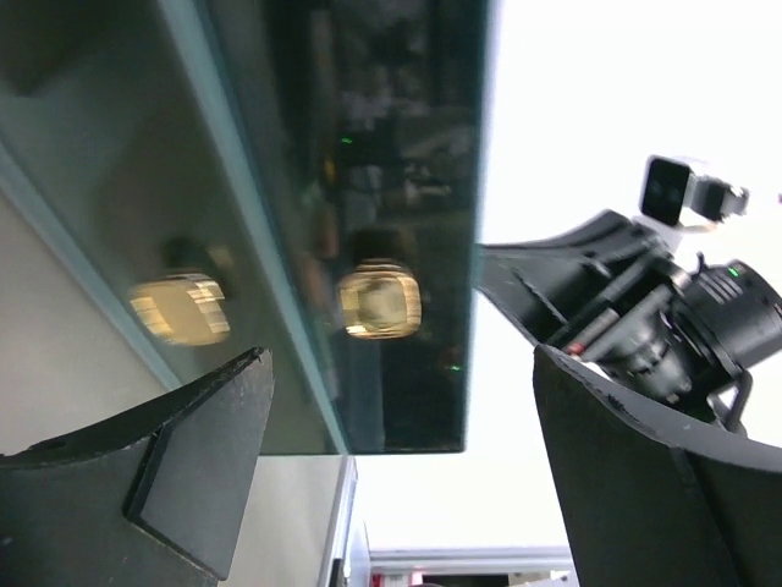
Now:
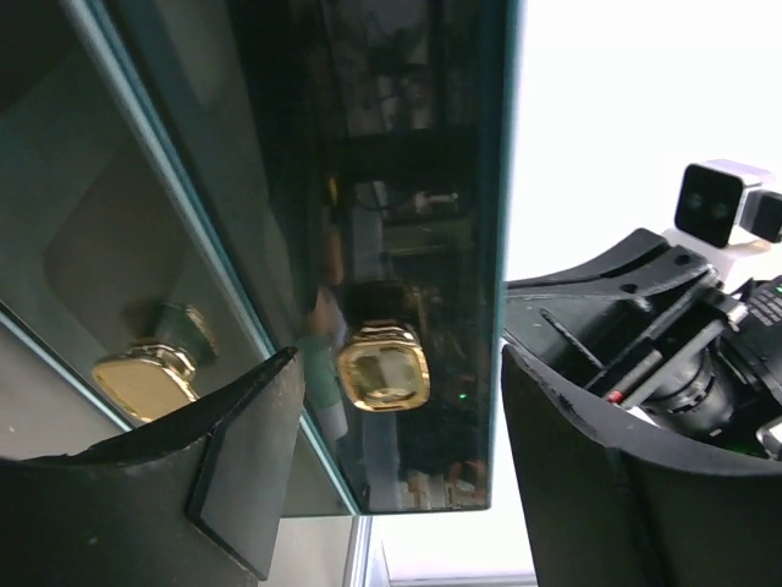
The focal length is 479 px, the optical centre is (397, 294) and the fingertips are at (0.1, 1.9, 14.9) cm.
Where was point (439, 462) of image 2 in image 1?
[419, 398]
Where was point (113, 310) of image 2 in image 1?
[146, 244]
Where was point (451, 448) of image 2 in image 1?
[431, 385]
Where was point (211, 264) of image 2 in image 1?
[237, 206]
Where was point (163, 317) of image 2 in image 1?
[186, 252]
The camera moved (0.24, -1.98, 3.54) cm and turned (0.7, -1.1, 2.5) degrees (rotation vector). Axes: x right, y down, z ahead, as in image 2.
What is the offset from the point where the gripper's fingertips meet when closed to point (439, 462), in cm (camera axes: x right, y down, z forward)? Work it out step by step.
Same point in image 1: (419, 398)
Lens distortion: small
Without the rotation = (419, 398) rotated by (-0.7, 1.1, -2.5) degrees = (433, 403)
Parallax in y = 403 - 462 = -59 px
Pixels from centre = 403 - 294 = 109 px
Depth = (focal length × move down - pixels from centre × move ahead) / parallax = (479 × (-1.98) - 109 × 3.54) / (-59) = (-948.42 - 385.86) / (-59) = -1334.28 / (-59) = 22.6 cm
Right of the camera = (x - centre x) × depth / focal length = (439 - 397) × 22.6 / 479 = 2.0 cm
Down from the camera = (y - centre y) × depth / focal length = (462 - 294) × 22.6 / 479 = 7.9 cm
From the fingertips = (right, down, depth) - fingertips = (2.0, 7.9, 22.6) - (0.1, 1.9, 14.9) = (1.9, 6.0, 7.7) cm
Between the fingers? no
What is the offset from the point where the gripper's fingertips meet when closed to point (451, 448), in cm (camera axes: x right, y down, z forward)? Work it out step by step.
Same point in image 1: (431, 385)
Lens distortion: small
Without the rotation = (431, 385) rotated by (-0.7, 1.1, -2.5) degrees = (444, 389)
Parallax in y = 389 - 448 = -59 px
Pixels from centre = 389 - 294 = 95 px
Depth = (focal length × move down - pixels from centre × move ahead) / parallax = (479 × (-1.98) - 95 × 3.54) / (-59) = (-948.42 - 336.3) / (-59) = -1284.72 / (-59) = 21.8 cm
Right of the camera = (x - centre x) × depth / focal length = (451 - 397) × 21.8 / 479 = 2.5 cm
Down from the camera = (y - centre y) × depth / focal length = (448 - 294) × 21.8 / 479 = 7.0 cm
From the fingertips = (right, down, depth) - fingertips = (2.5, 7.0, 21.8) - (0.1, 1.9, 14.9) = (2.4, 5.1, 6.9) cm
Between the fingers? no
